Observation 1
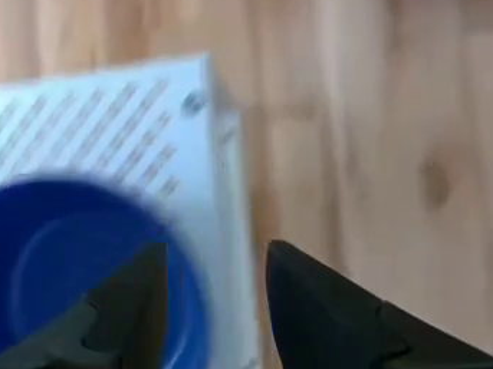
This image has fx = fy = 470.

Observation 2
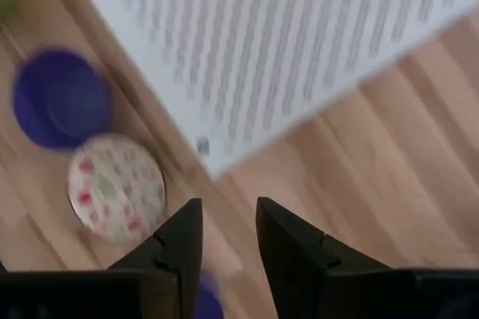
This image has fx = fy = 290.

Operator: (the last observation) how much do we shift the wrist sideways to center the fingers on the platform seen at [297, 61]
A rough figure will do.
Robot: Right 5 centimeters
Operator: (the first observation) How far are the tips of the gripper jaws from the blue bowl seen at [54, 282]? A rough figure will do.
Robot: About 13 centimeters
